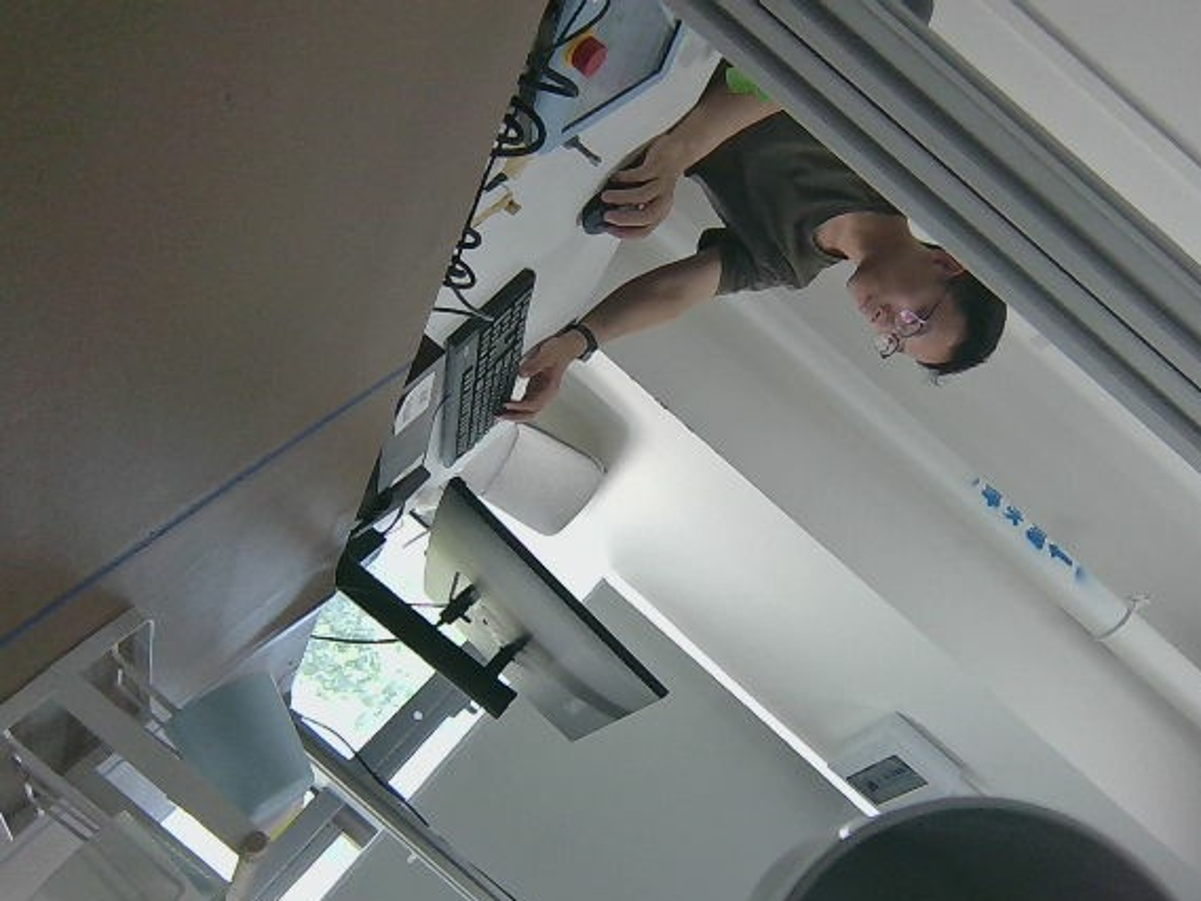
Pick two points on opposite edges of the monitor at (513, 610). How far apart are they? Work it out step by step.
Actual size: about 30.6 cm
Opposite edges: (433, 528), (617, 717)
Size in pixels = sqrt((617 - 433)^2 + (717 - 528)^2) = 264 px
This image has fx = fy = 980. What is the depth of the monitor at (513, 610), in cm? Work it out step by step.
Depth = focal length * actual size / size in pixels = 980 * 30.6 / 264 = 113.6 cm
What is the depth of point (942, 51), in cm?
42.3
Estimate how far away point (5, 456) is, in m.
0.418
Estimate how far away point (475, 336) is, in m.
1.159
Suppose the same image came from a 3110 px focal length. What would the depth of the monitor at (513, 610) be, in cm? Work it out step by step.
Depth = focal length * actual size / size in pixels = 3110 * 30.6 / 264 = 360.5 cm
